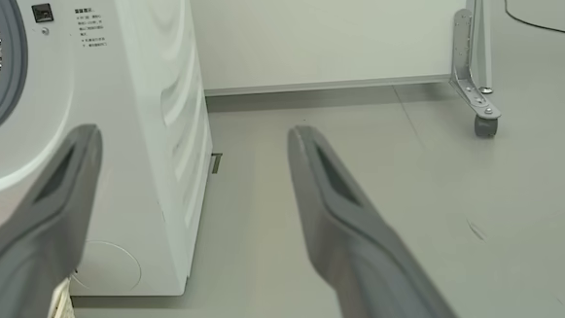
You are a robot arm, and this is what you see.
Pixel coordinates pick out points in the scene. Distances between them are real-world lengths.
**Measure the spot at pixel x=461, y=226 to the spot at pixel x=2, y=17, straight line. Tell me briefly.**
I get 796 mm.

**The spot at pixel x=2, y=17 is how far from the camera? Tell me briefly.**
About 497 mm from the camera.

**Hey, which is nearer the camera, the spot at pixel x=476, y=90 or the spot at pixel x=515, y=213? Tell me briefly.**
The spot at pixel x=515, y=213 is the nearer one.

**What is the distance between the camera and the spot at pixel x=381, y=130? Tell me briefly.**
1199 mm from the camera.

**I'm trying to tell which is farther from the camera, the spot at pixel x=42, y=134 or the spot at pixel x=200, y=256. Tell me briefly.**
The spot at pixel x=200, y=256 is the more distant one.

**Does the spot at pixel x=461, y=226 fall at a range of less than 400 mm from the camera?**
No.

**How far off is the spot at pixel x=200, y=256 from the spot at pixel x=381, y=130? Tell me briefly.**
That's roughly 563 mm.

